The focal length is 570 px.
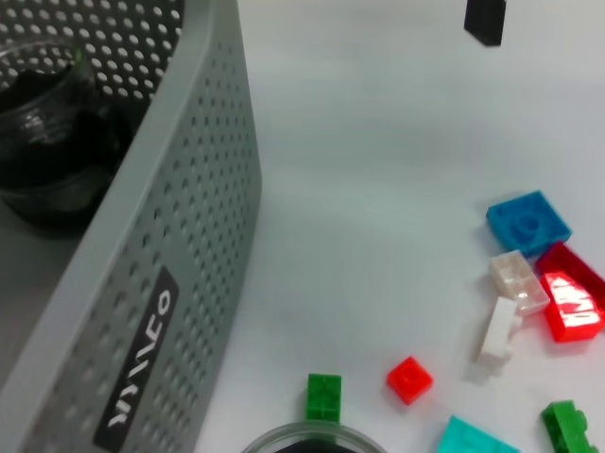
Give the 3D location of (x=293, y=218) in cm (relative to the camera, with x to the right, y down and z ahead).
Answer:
(-0.2, -0.7, 33.2)

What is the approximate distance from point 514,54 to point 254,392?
11.18 inches

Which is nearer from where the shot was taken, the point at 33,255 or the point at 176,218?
the point at 176,218

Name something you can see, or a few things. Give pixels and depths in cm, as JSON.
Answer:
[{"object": "green block", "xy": [324, 395], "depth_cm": 26.4}]

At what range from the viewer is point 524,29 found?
40.6 cm

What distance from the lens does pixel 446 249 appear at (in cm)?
31.3

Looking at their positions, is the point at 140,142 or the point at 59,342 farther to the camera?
the point at 140,142

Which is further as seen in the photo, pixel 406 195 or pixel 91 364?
pixel 406 195

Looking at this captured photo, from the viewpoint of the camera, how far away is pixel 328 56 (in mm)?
408

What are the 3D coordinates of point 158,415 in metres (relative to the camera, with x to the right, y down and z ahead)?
(-0.048, 0.065, 0.203)

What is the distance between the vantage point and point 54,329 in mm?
130

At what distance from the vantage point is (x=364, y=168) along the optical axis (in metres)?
0.35

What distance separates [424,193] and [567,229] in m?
0.08

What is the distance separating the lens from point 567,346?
0.911 ft

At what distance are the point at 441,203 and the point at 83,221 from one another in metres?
0.21

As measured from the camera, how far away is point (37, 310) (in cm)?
31.0

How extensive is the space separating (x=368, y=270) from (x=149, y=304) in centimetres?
15.3

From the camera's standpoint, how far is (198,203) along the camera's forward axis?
216mm
